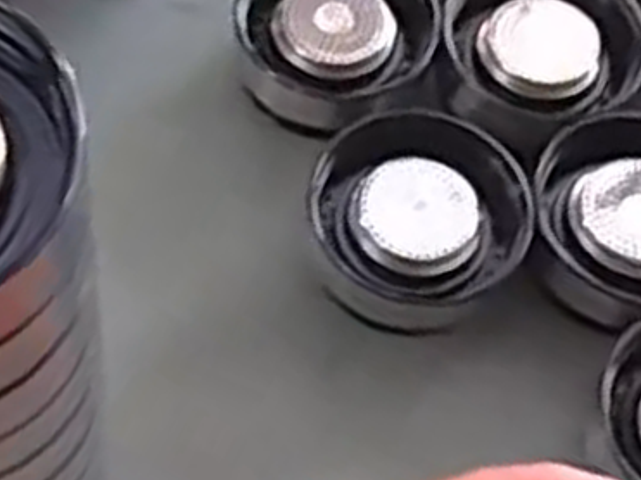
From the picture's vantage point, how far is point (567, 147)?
0.438 metres

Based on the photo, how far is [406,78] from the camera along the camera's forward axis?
463 millimetres

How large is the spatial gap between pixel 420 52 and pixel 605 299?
10.3cm

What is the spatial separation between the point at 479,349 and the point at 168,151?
0.399 ft

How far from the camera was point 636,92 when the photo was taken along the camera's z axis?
1.510ft

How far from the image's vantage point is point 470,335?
43.2cm

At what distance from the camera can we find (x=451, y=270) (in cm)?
42.5

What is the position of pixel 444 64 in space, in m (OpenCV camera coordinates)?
(0.042, -0.060, 0.463)

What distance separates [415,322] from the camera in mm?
431

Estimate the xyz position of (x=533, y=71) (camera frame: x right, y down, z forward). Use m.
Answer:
(0.071, -0.057, 0.463)

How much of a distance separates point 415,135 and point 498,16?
63 mm

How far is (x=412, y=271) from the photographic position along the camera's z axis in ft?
1.394

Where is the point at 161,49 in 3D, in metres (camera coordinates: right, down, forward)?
(-0.056, -0.067, 0.466)

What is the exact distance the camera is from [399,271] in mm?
426

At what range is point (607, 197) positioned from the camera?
0.438 m
